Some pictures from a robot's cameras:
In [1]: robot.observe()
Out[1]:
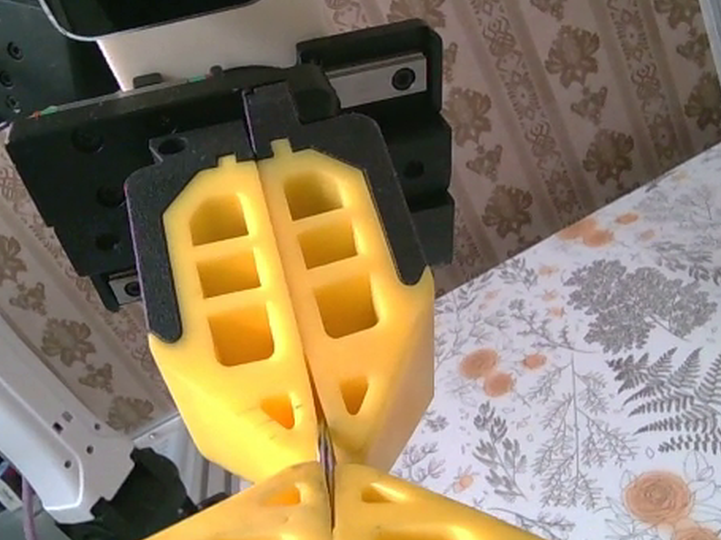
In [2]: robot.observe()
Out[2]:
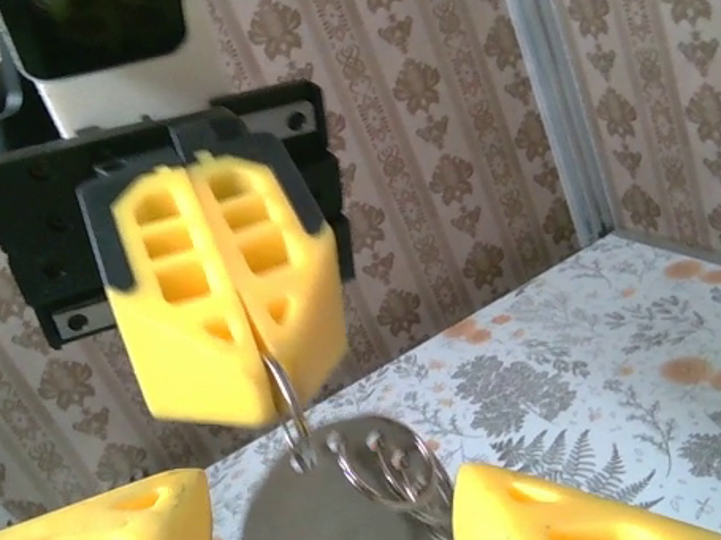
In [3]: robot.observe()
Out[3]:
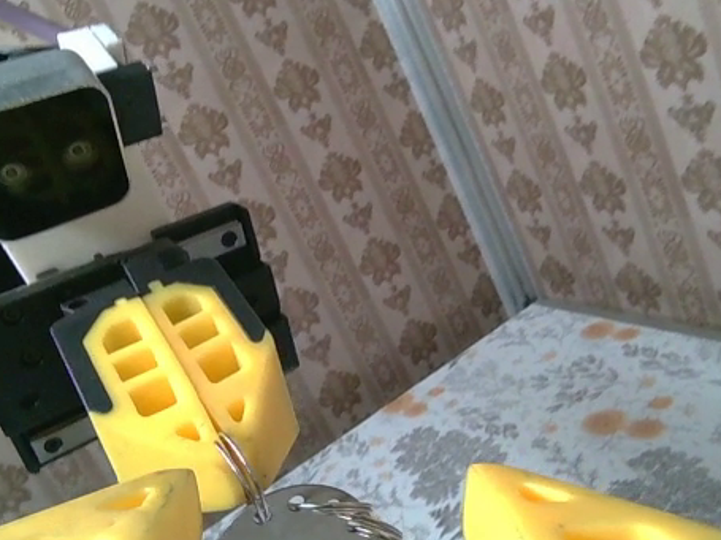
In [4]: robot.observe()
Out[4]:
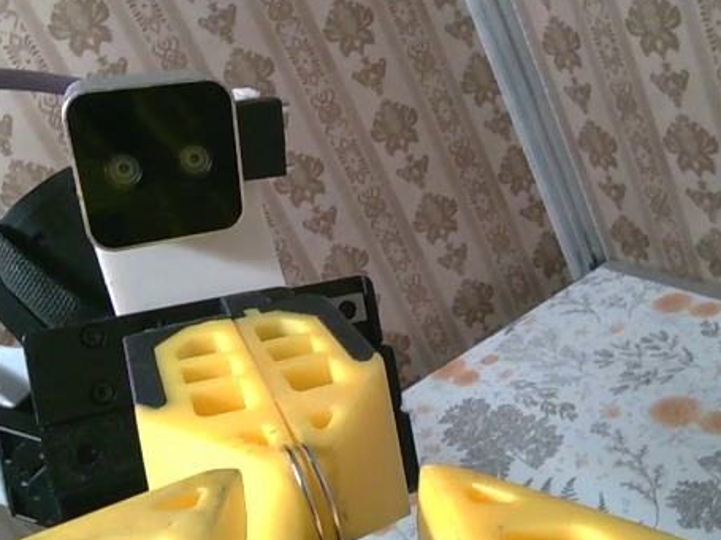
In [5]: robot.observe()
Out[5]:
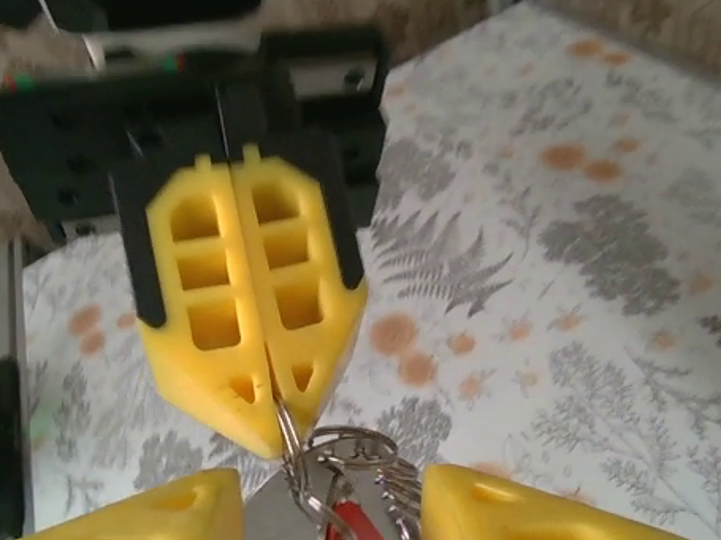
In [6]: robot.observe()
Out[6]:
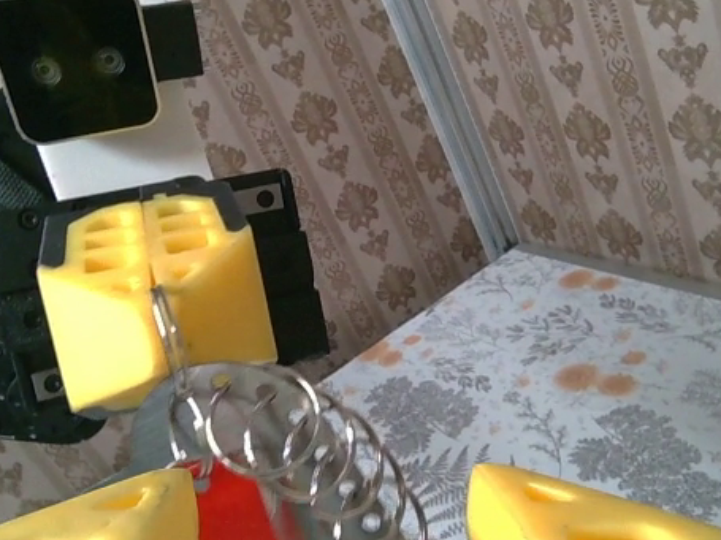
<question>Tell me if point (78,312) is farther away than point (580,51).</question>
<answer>no</answer>
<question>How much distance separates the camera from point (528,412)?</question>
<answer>About 59.8 cm.</answer>
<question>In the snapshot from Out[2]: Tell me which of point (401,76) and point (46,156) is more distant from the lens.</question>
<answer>Point (401,76) is further.</answer>
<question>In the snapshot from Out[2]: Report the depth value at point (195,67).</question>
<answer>Approximately 16.6 cm.</answer>
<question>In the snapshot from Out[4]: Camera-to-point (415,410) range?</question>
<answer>Maybe 74.1 cm.</answer>
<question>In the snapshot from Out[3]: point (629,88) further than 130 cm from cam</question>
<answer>no</answer>
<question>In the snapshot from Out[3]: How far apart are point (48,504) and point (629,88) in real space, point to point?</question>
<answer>My estimate is 81.7 cm.</answer>
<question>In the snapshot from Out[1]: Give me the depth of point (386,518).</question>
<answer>The depth is 7.4 cm.</answer>
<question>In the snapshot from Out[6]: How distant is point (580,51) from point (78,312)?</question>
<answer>About 64.5 cm, straight-line.</answer>
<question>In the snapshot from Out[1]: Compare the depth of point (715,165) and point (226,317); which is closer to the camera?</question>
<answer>Point (226,317) is in front.</answer>
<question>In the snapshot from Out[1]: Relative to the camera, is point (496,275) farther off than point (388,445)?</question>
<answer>yes</answer>
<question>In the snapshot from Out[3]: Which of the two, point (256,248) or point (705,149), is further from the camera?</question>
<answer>Probably point (705,149).</answer>
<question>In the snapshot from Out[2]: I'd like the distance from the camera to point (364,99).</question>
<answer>The depth is 78.6 cm.</answer>
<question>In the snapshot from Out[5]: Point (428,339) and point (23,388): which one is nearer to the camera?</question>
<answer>I'd say point (428,339).</answer>
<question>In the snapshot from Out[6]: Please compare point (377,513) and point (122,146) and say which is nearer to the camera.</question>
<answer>I'd say point (377,513).</answer>
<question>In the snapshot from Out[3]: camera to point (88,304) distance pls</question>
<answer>That's 17.8 cm.</answer>
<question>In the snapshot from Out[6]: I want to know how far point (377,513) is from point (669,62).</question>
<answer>The distance is about 58.3 cm.</answer>
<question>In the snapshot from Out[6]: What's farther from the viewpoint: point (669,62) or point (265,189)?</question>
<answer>Farther: point (669,62)</answer>
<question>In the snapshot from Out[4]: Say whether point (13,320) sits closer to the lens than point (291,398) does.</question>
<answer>no</answer>
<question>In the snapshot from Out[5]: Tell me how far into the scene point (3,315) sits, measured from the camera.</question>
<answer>It's roughly 66.3 cm from the lens.</answer>
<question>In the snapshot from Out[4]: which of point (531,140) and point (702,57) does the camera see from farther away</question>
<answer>My answer is point (531,140).</answer>
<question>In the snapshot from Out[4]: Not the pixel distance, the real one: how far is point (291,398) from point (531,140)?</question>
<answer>It comes to 80.4 cm.</answer>
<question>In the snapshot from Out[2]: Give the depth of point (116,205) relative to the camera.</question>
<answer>That's 14.2 cm.</answer>
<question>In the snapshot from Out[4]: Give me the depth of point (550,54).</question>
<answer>78.1 cm or so.</answer>
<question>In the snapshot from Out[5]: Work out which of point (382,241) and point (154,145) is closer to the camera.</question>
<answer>Point (154,145) sits closer.</answer>
